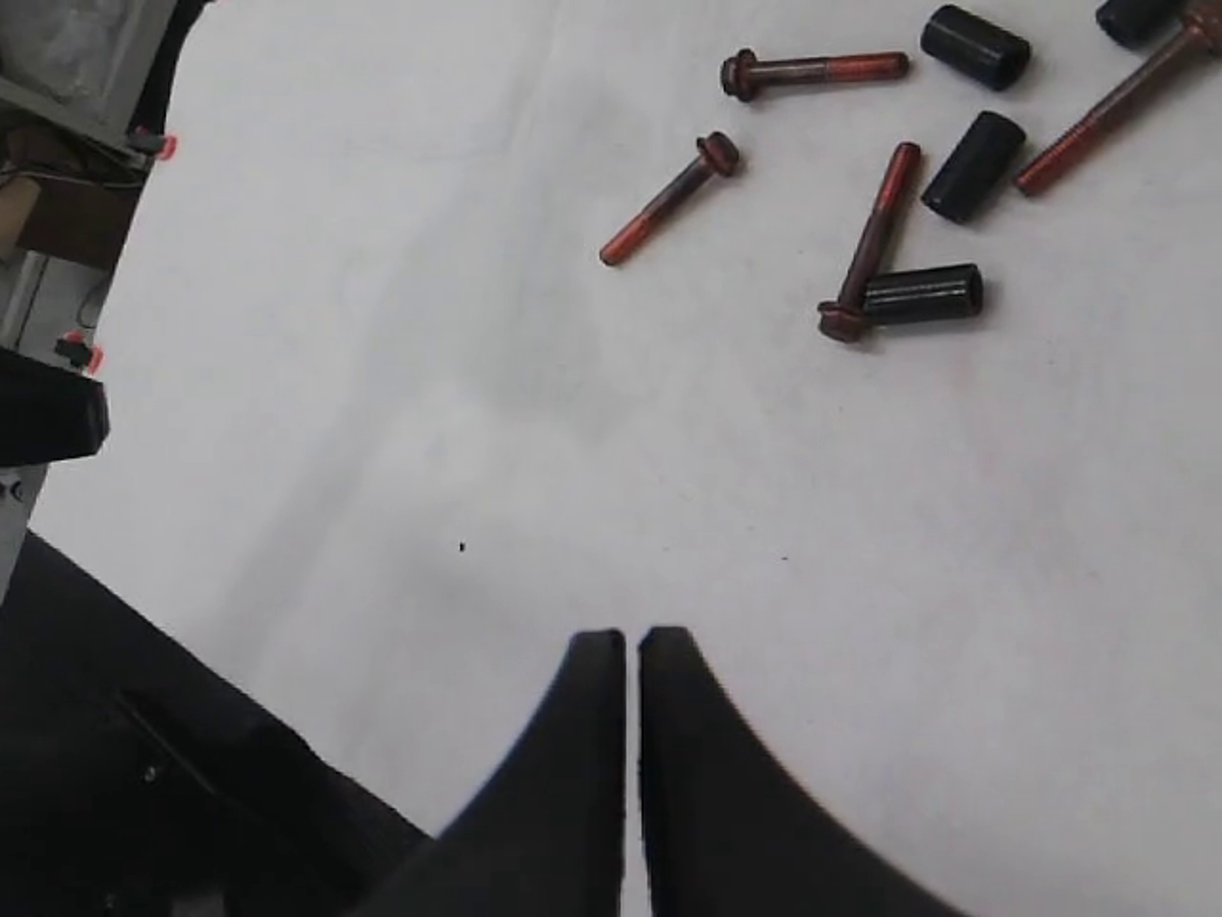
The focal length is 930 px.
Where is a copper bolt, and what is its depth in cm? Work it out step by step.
Location: (842, 319)
Edge pixels: (837, 338), (900, 145)
Size in the image = sqrt((900 - 837)**2 + (338 - 145)**2) = 203 px
Actual size ~ 7.3 cm
Distance from the camera = focal length * actual size / size in the image = 930 * 7.3 / 203 = 33.4 cm
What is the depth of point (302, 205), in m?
0.586
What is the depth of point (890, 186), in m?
0.332
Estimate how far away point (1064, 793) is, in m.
0.269
